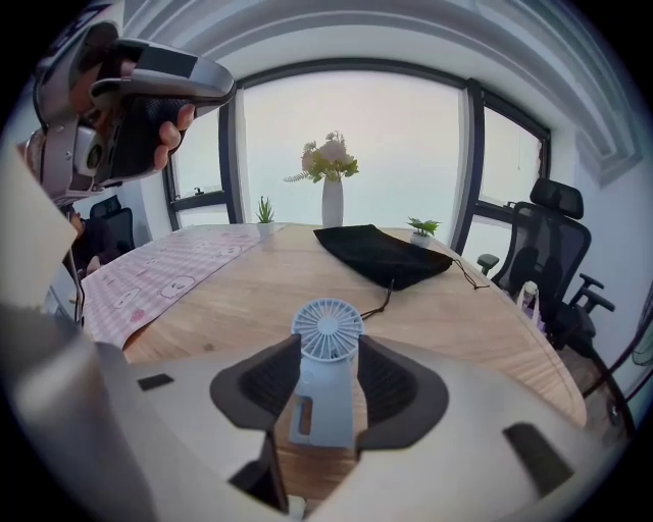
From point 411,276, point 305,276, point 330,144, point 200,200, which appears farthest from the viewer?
point 200,200

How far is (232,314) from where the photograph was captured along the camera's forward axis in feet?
0.658

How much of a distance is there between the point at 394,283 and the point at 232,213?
1.255 m

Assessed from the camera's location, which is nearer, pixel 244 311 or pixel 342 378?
pixel 342 378

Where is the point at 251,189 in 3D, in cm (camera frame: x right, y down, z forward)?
(-61.0, -56.4, 106.8)

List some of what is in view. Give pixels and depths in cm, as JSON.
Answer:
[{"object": "small pale-blue handheld fan", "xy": [327, 331], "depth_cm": 13.9}]

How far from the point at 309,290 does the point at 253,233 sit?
0.437 meters

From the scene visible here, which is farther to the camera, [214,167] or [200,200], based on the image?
[200,200]

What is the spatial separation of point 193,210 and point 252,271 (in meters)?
1.476

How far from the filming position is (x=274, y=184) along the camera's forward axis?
103.3 centimetres

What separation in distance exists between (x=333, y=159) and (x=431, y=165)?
0.883 metres

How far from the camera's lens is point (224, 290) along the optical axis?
0.824 feet

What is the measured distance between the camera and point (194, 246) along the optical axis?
455 millimetres

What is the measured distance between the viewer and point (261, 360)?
6.3 centimetres

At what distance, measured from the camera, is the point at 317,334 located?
0.449ft

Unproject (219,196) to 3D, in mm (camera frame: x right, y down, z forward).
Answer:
(-886, -525, 1039)

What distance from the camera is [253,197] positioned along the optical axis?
109.6 cm

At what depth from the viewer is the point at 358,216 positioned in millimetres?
1064
